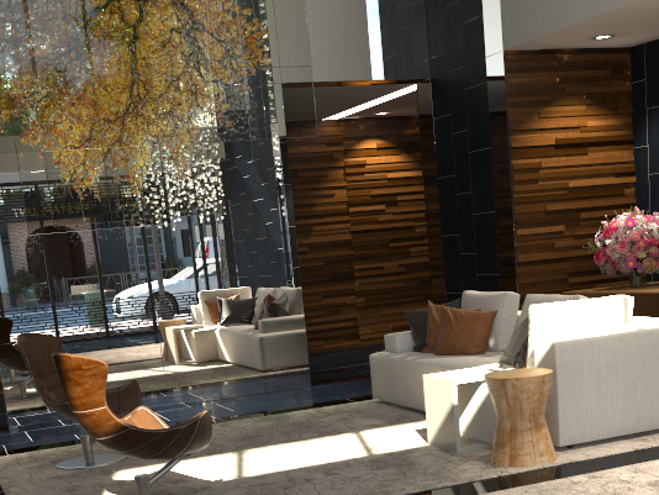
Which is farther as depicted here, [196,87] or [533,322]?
[196,87]

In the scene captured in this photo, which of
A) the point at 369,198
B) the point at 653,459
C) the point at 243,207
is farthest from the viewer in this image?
the point at 369,198

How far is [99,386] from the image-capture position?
5400mm

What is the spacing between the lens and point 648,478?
17.6 ft

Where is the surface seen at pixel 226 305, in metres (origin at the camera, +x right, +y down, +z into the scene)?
(-0.95, 0.54, 9.93)

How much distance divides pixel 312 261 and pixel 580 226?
4.41m

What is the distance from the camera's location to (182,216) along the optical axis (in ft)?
32.2

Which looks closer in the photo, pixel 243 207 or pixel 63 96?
pixel 63 96

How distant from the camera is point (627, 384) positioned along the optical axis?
20.9 feet

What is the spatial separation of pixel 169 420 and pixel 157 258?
157 centimetres

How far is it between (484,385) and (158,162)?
3602 mm

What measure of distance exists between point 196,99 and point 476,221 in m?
2.84

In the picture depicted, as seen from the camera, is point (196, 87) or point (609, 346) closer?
point (609, 346)

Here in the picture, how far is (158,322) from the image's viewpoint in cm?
970

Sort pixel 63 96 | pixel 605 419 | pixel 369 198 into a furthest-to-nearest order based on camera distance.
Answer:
pixel 369 198
pixel 63 96
pixel 605 419

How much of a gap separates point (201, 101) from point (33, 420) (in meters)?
3.08

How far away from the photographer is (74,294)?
31.0 feet

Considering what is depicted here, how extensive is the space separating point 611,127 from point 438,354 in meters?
3.07

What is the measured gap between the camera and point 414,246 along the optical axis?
45.6 feet

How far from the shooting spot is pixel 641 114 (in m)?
9.83

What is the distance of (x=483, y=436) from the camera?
6.54m

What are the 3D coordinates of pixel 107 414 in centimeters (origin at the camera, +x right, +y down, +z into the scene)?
(-114, 85, 542)

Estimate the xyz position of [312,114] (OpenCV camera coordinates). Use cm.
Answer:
(-14, -108, 931)
